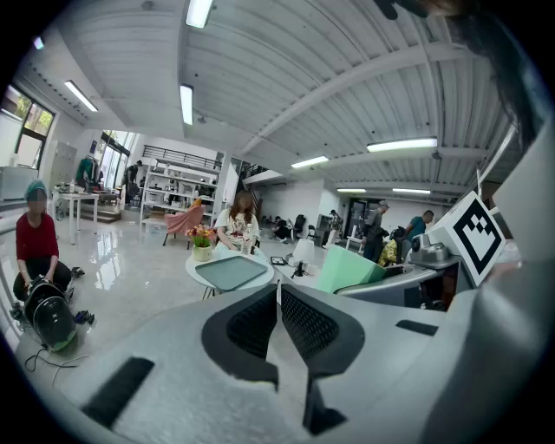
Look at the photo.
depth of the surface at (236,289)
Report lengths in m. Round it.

Close to 0.48 metres.

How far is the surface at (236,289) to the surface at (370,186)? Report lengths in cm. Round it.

Roughly 531 centimetres in a straight line.

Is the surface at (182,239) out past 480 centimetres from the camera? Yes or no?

no

